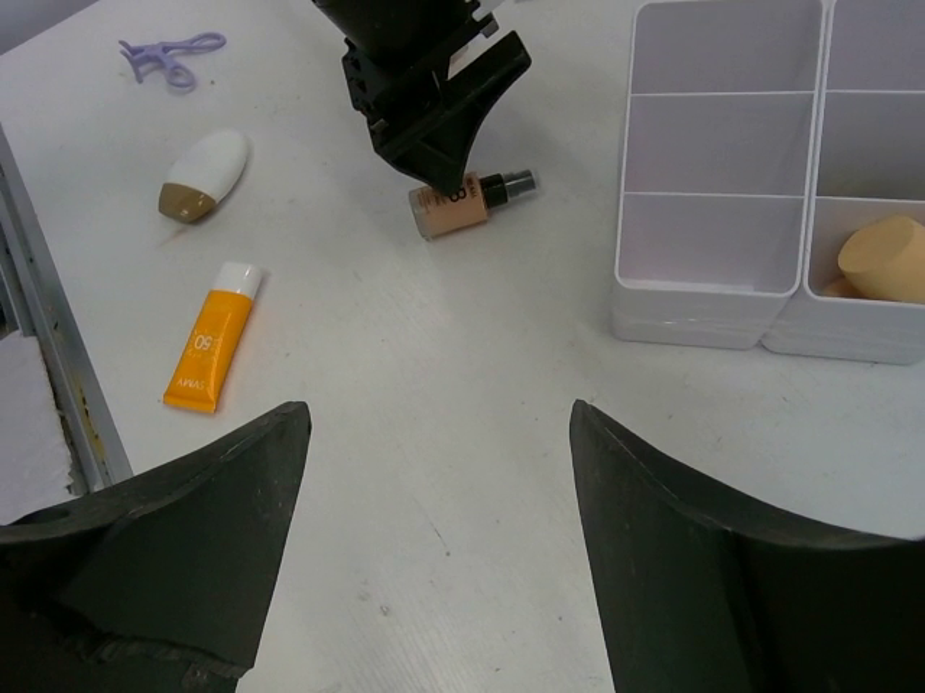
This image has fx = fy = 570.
After mirroring the image left-to-right, on which side of the gripper, right or left, would the orange tube at x=194, y=389 sit?
[A] left
[B] right
B
If you cut the photo vertically between the bottle at x=441, y=215 and the orange tube at x=194, y=389, would the orange tube at x=194, y=389 be on the left-hand piece?
[A] no
[B] yes
B
